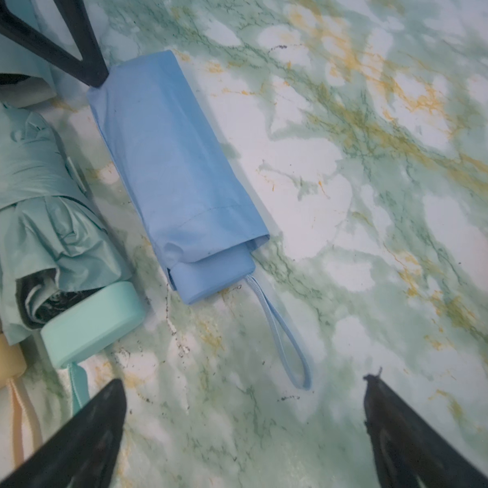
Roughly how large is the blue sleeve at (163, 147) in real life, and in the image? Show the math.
Real size ~ 14.7 cm
Endpoints: (122, 64), (217, 253)
Size in the image = sqrt((217 - 122)**2 + (253 - 64)**2) = 212 px
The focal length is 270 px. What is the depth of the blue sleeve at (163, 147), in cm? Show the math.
Depth = focal length * real size / size in the image = 270 * 14.7 / 212 = 18.7 cm
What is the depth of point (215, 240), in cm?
17.4
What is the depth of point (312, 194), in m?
0.223
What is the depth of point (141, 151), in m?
0.178
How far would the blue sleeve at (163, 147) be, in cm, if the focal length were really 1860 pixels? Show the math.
Depth = focal length * real size / size in the image = 1860 * 14.7 / 212 = 129.0 cm
